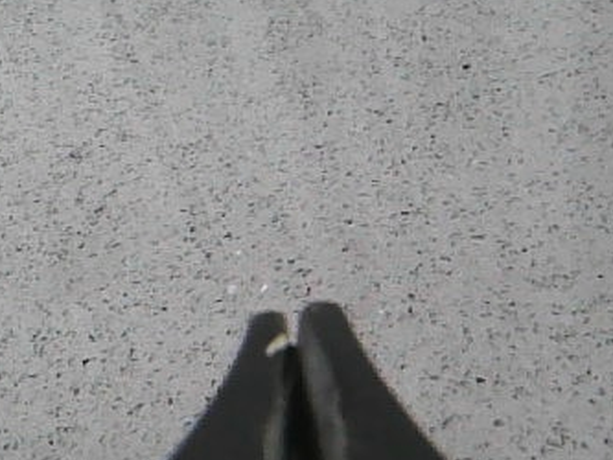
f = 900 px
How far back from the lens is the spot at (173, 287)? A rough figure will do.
It's about 33 cm away.
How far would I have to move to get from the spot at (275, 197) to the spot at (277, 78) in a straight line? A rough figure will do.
Looks like 7 cm.
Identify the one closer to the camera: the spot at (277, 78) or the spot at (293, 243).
Looks like the spot at (293, 243).
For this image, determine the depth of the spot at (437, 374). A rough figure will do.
I'd estimate 29 cm.
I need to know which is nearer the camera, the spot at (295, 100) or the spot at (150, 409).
The spot at (150, 409), by the look of it.
